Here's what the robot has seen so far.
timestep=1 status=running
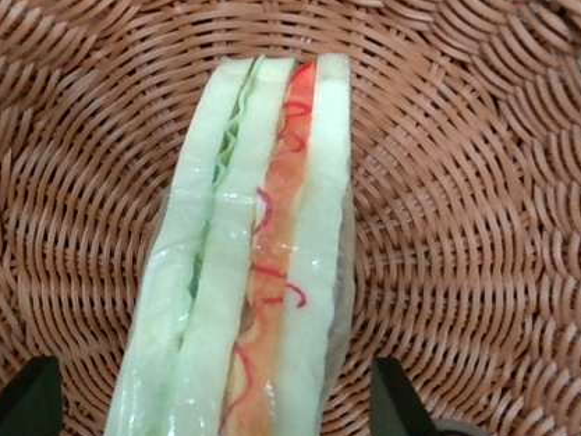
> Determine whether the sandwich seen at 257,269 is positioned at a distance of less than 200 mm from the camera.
yep
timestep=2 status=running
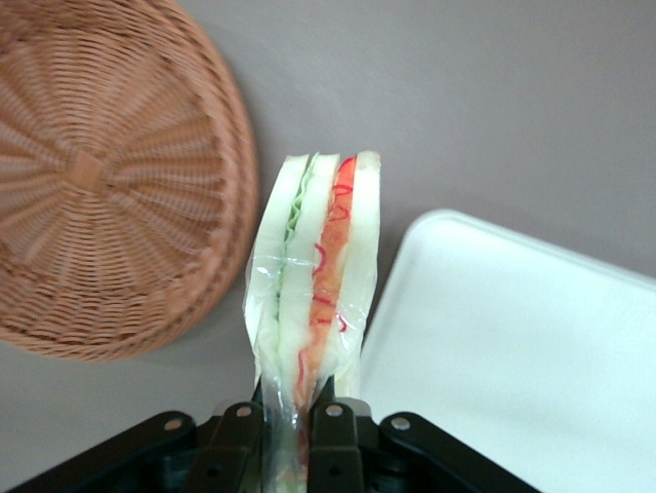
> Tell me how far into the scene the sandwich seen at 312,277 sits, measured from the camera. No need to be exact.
142 mm
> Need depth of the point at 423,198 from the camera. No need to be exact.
332 mm
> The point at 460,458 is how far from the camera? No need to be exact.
95 mm
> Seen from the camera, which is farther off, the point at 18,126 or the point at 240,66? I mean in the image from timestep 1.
the point at 18,126
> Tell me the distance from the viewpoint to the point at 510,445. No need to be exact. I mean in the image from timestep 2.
374 mm
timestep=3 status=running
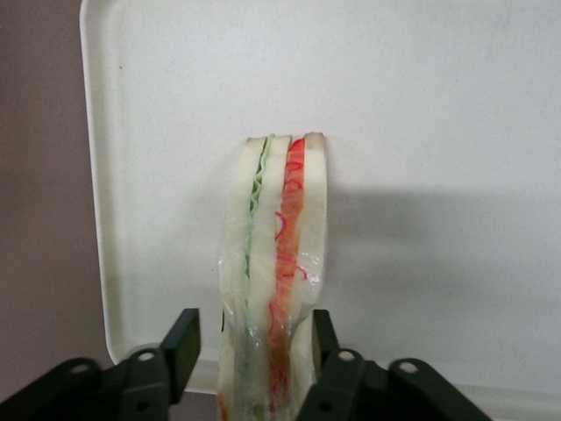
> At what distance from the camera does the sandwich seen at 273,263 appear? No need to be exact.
153 mm
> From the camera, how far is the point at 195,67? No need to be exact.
200 mm
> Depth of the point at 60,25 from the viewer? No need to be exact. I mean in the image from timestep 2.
300 mm
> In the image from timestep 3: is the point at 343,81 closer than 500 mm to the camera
yep
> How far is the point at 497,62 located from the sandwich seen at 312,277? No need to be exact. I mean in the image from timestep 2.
266 mm
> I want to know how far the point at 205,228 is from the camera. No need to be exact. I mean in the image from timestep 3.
223 mm
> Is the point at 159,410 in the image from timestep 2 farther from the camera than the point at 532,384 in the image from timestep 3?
yep
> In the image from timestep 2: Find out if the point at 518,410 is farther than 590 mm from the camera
nope
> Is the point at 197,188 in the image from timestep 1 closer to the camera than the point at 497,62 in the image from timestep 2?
yep
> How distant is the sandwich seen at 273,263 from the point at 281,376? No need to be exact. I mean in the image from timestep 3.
51 mm
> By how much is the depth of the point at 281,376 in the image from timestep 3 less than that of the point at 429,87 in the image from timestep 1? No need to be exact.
49 mm
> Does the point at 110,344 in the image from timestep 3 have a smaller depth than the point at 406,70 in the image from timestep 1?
nope
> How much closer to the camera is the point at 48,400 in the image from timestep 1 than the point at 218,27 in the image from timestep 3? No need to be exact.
55 mm
